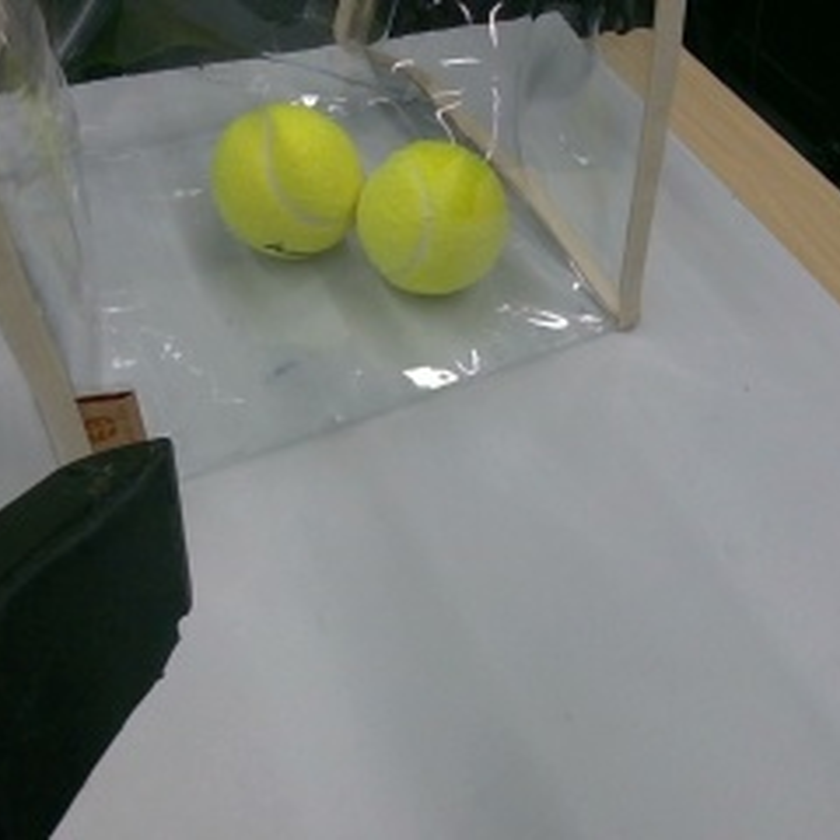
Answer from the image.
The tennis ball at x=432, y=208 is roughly 0.062 m across.
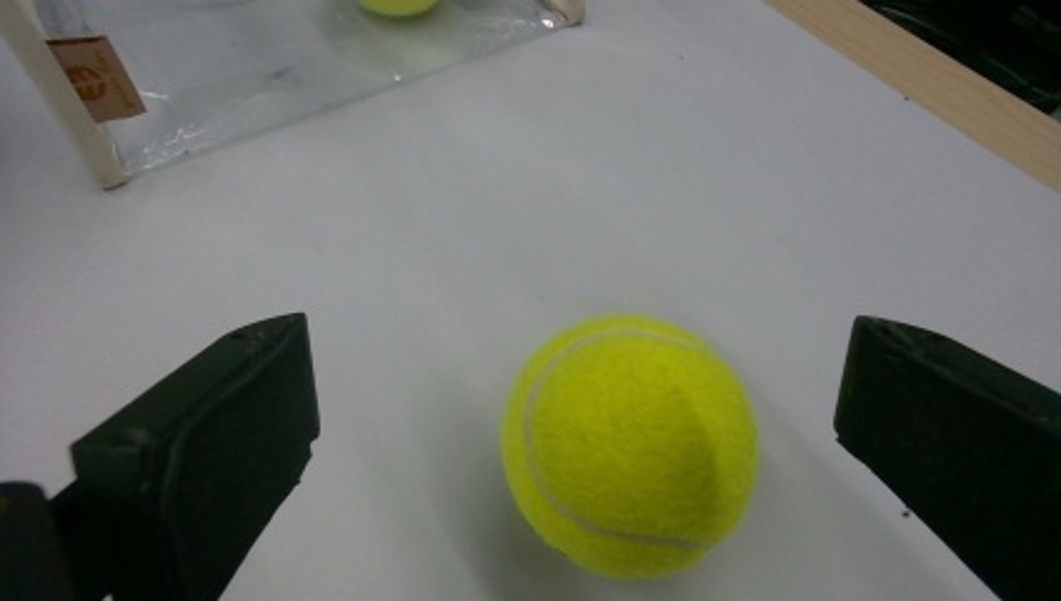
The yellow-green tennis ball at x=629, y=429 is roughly 0.059 m across.
